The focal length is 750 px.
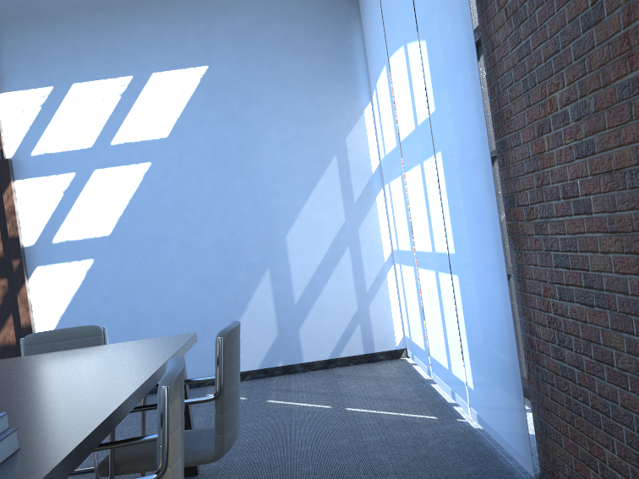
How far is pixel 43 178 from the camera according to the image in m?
7.20

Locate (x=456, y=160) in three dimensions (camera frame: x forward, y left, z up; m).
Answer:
(4.13, -0.75, 0.43)

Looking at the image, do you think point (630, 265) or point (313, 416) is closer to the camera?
point (630, 265)

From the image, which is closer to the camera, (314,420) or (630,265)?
(630,265)

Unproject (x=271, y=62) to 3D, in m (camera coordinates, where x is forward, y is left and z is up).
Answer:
(7.28, 0.46, 1.72)

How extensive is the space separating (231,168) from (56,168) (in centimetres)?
168

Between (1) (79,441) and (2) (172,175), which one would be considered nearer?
(1) (79,441)

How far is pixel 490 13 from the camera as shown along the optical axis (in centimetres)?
342

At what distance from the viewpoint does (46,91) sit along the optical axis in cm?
720

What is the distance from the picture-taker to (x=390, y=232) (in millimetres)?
7213

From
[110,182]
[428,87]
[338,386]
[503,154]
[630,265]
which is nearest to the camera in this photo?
[630,265]

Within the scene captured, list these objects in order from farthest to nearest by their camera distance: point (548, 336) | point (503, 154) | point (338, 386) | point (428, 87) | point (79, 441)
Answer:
1. point (338, 386)
2. point (428, 87)
3. point (503, 154)
4. point (548, 336)
5. point (79, 441)

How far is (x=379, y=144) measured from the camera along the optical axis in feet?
23.6

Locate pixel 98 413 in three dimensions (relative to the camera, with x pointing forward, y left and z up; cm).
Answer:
(238, 71, -56)

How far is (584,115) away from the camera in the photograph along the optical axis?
8.35 ft

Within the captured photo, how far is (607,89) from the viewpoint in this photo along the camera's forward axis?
7.70 ft

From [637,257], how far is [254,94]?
5.43 metres

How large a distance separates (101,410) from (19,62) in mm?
5718

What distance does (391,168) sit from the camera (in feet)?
21.6

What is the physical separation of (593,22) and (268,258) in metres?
5.16

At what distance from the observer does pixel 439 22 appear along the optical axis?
4.10 meters

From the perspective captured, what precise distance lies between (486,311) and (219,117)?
13.5 ft

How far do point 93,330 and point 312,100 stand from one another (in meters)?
3.47
